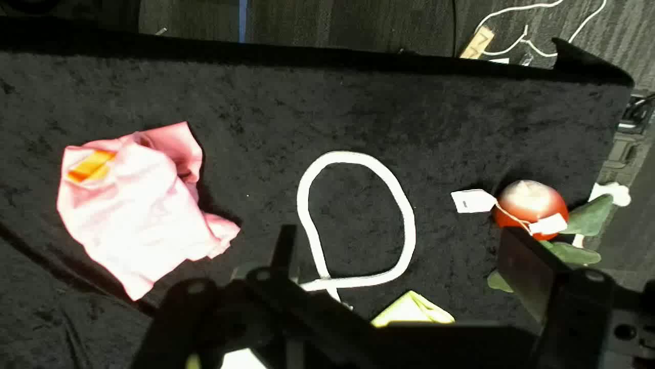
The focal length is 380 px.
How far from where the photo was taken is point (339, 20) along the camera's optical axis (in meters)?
1.326

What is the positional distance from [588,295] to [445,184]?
392mm

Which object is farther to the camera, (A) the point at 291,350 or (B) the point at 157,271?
(B) the point at 157,271

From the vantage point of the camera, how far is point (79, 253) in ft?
1.718

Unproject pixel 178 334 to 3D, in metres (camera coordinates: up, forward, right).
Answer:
(-0.035, 0.089, -0.036)

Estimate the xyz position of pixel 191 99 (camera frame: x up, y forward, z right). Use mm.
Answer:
(101, 432, -158)

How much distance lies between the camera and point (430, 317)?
1.847 ft

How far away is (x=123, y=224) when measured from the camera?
17.90 inches

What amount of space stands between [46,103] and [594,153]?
65.7cm

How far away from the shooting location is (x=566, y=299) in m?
0.096

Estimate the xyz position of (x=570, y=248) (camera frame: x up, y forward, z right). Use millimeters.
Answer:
(-81, 493, 317)

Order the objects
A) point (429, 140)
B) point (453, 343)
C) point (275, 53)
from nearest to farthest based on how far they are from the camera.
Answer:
point (453, 343) < point (275, 53) < point (429, 140)

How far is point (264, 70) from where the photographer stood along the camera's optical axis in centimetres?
41.9

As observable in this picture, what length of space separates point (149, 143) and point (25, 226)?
23.9 cm

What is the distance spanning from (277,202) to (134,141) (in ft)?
0.593

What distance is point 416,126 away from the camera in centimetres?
45.0

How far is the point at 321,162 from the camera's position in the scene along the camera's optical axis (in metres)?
0.465

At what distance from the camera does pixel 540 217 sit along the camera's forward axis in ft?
1.375

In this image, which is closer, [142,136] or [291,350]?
[291,350]

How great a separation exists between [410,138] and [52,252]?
1.672ft

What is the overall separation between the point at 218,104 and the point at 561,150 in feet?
1.378

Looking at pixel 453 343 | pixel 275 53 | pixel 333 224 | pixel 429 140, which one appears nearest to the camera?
pixel 453 343
